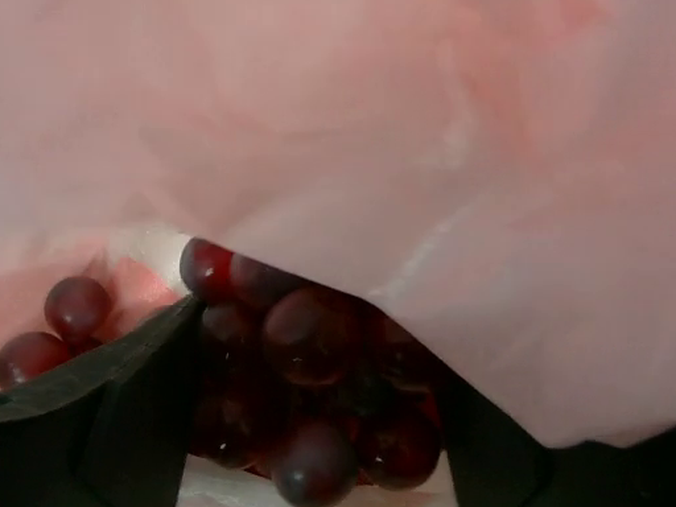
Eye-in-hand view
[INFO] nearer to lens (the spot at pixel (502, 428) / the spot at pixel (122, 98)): The spot at pixel (502, 428).
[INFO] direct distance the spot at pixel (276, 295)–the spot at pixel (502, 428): 5.4 cm.
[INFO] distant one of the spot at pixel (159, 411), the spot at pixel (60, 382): The spot at pixel (159, 411).
